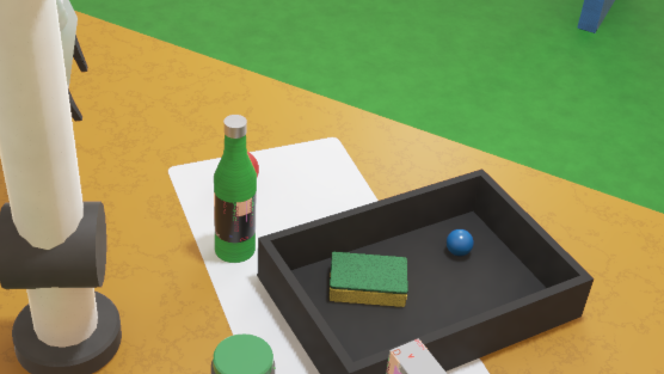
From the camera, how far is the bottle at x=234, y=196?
1.28 meters.
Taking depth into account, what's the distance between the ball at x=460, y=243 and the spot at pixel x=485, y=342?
0.18 meters.
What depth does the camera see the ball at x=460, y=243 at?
1.37 meters.
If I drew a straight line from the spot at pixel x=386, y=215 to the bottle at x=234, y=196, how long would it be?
0.24 meters.
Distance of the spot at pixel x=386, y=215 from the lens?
1.38 meters.
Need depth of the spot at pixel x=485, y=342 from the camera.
1.24 meters.
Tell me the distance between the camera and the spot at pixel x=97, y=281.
1.10 meters.
